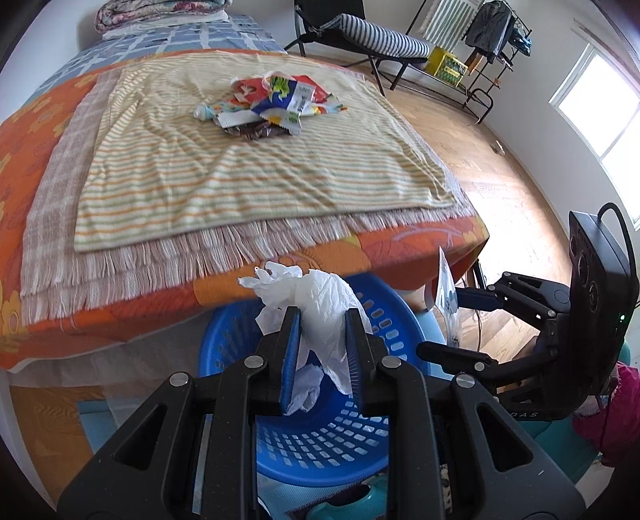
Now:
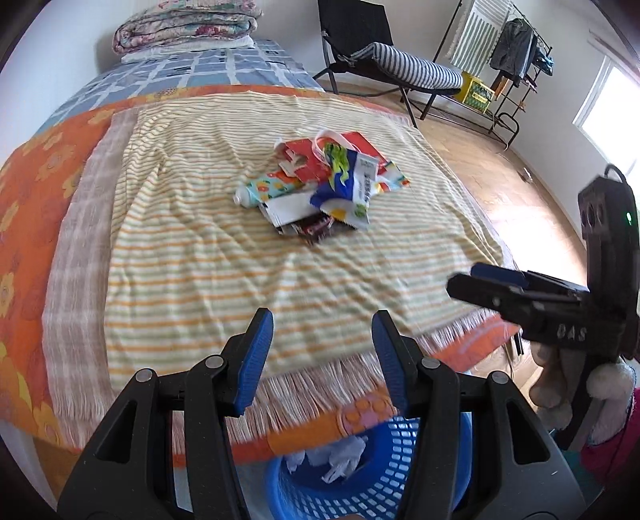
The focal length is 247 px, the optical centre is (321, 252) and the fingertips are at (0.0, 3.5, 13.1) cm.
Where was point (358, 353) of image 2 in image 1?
[283, 217]
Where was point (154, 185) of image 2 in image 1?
[132, 113]
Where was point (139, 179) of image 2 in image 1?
[120, 112]
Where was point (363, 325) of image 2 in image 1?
[289, 196]
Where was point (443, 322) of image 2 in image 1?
[372, 208]
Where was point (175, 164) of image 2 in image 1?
[150, 99]
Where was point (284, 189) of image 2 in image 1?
[235, 108]
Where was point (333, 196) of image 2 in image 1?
[270, 106]
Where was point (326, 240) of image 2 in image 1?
[264, 139]
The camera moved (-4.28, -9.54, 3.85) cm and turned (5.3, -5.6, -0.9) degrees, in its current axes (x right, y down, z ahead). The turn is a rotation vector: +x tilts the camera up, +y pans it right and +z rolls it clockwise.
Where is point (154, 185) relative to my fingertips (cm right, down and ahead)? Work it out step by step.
Same point in image 1: (132, 113)
Lens distortion: too large to triangulate
Depth ≈ 22.2 cm
Right of the camera ≈ -18.6 cm
Down from the camera ≈ -7.5 cm
From the fingertips = (right, down, depth) − fingertips = (-18.6, -7.5, 22.2) − (0.0, 3.5, 13.1) = (-18.6, -11.0, 9.1) cm
Would closing now pinch that exact spot? no
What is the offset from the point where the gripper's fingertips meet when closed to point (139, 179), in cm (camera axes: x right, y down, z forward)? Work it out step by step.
Same point in image 1: (120, 112)
Lens distortion: too large to triangulate
Depth ≈ 22.0 cm
Right of the camera ≈ -21.2 cm
Down from the camera ≈ -8.5 cm
From the fingertips = (right, down, depth) − fingertips = (-21.2, -8.5, 22.0) − (0.0, 3.5, 13.1) = (-21.2, -12.0, 8.9) cm
Would closing now pinch that exact spot? no
